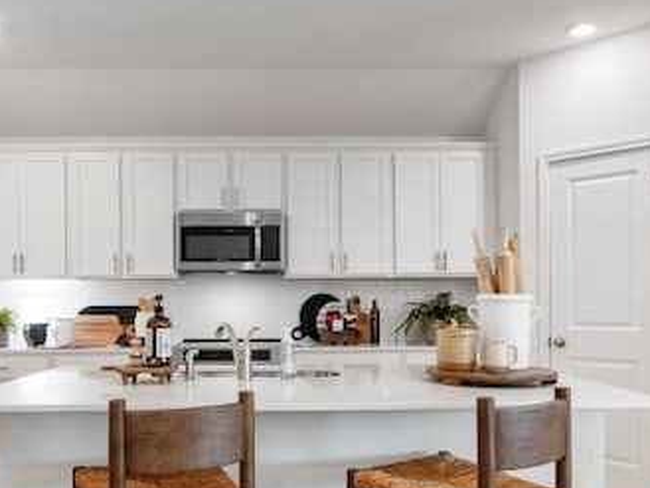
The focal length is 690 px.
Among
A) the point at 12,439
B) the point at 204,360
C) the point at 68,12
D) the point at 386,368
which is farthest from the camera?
the point at 204,360

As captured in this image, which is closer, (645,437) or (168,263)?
(645,437)

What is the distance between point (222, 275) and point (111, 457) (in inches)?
141

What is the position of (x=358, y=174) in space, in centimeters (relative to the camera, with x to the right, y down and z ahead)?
(23, -47, 488)

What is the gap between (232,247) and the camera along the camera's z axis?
469 cm

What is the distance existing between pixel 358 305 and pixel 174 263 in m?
1.34

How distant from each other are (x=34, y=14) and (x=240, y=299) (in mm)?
2298

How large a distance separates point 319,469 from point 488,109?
138 inches

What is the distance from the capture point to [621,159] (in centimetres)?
403

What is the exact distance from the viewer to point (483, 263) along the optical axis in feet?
7.62

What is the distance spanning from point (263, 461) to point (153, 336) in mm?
612

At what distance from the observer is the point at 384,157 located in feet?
16.1

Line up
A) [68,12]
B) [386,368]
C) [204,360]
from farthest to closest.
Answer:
[204,360] → [68,12] → [386,368]

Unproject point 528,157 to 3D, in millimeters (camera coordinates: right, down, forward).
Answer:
(1265, -533, 4416)

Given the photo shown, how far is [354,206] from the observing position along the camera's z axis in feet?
15.9

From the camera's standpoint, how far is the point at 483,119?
5095mm

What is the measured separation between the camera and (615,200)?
13.2ft

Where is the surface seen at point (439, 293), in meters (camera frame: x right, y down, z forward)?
(0.83, 0.37, 5.07)

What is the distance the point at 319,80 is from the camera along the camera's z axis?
4741 millimetres

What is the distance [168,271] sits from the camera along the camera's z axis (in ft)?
15.5

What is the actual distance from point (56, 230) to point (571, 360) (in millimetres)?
3475

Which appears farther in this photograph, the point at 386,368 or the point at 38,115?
the point at 38,115
